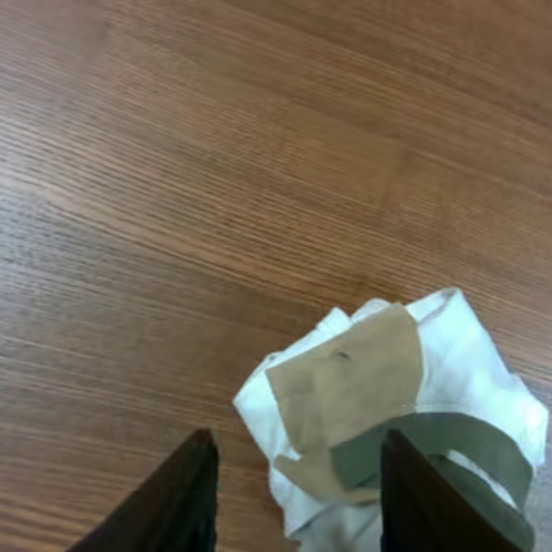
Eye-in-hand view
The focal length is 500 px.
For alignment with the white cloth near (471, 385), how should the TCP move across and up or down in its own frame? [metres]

Right by 0.075 metres, down by 0.067 metres.

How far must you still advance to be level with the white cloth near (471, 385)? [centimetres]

About 10.6 centimetres.

